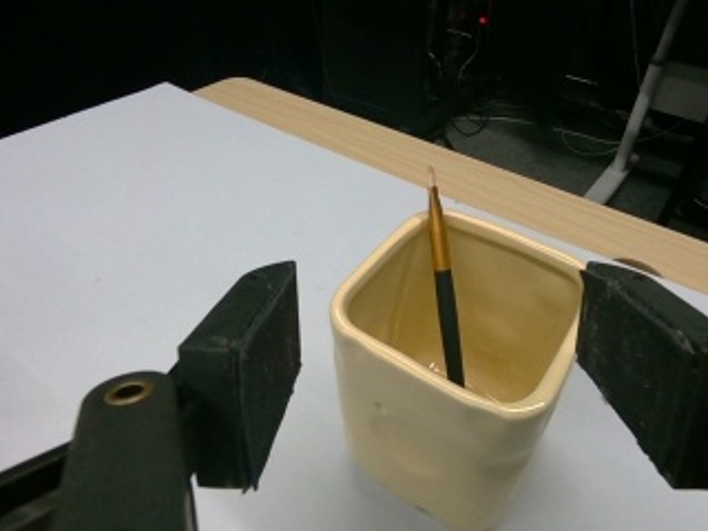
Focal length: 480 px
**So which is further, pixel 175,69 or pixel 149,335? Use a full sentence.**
Of pixel 175,69 and pixel 149,335, the more remote from the camera is pixel 175,69.

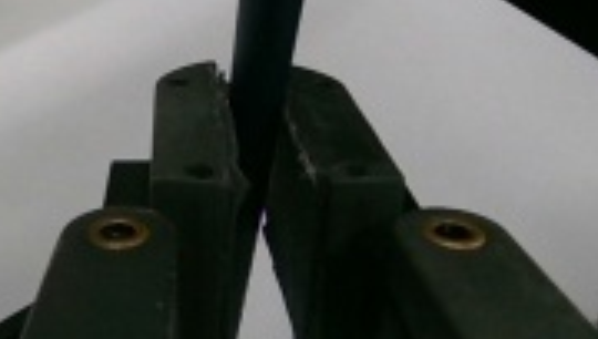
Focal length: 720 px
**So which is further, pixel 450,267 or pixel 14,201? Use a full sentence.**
Of pixel 450,267 and pixel 14,201, the more remote from the camera is pixel 14,201.

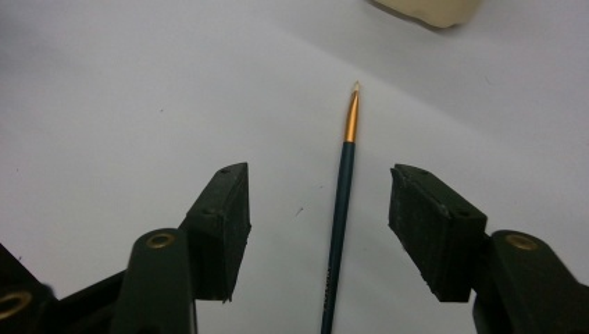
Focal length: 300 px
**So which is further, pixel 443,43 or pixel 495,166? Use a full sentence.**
Of pixel 443,43 and pixel 495,166, the more remote from the camera is pixel 443,43.

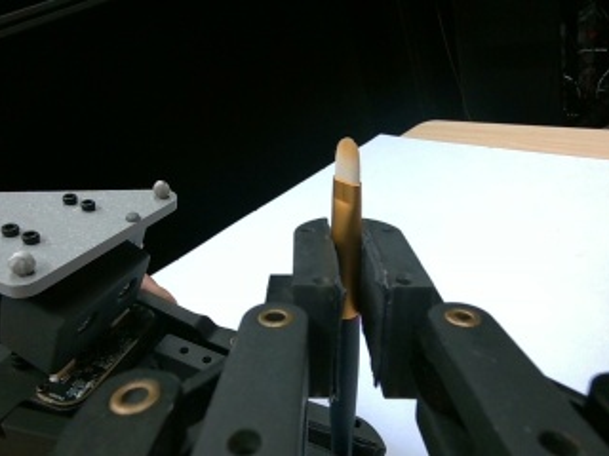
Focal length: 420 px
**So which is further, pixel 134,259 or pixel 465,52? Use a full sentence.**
Of pixel 134,259 and pixel 465,52, the more remote from the camera is pixel 465,52.

